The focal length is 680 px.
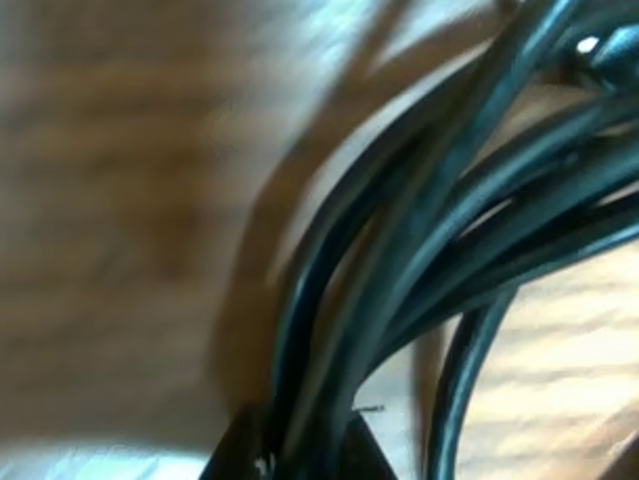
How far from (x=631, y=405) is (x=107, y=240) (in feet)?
0.280

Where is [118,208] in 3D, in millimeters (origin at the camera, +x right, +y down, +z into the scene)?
(-26, -4, 87)

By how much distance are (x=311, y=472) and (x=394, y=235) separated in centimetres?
3.2

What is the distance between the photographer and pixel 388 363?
3.91 inches

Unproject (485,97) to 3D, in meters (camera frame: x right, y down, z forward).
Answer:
(0.020, -0.017, 0.080)

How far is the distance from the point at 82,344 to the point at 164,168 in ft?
0.087

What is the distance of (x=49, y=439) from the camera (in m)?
0.094

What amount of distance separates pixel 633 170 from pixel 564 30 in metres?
0.019

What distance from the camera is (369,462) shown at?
0.251 feet

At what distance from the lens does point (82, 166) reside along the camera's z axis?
8.4 centimetres

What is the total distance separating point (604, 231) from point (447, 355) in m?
0.028

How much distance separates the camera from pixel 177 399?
0.096 metres

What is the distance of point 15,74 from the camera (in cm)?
8.0

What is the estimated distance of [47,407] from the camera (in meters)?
0.093

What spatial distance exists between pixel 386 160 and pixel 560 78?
0.026 m

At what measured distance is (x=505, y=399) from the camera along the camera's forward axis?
10.6cm

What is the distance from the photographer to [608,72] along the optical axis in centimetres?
8.7

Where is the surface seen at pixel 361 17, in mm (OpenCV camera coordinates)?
(5, -28, 85)
